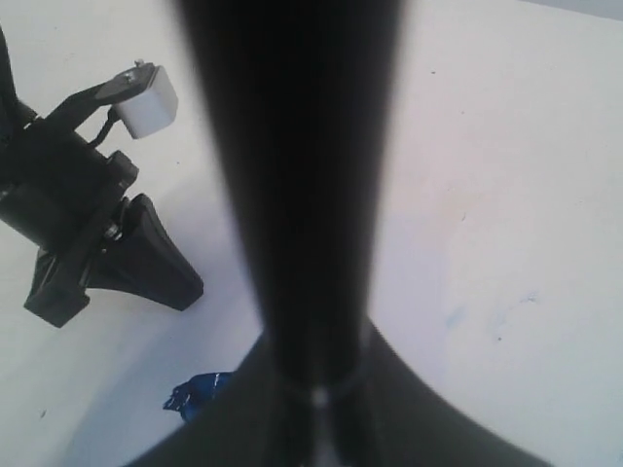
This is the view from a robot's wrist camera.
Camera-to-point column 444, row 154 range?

38.2 centimetres

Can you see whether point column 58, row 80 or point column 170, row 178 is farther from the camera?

point column 58, row 80

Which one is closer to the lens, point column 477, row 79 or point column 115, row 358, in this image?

point column 115, row 358

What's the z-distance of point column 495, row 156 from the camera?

37.3 centimetres

